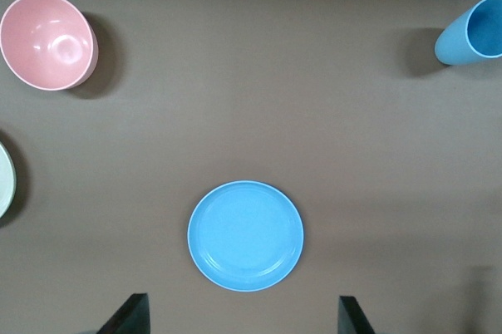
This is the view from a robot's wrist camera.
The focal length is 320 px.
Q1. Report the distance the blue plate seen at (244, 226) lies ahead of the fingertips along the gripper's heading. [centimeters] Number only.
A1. 40.0

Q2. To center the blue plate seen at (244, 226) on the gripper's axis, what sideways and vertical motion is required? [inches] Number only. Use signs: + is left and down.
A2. (+1.0, +2.2)

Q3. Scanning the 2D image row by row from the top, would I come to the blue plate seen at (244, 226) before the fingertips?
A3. yes

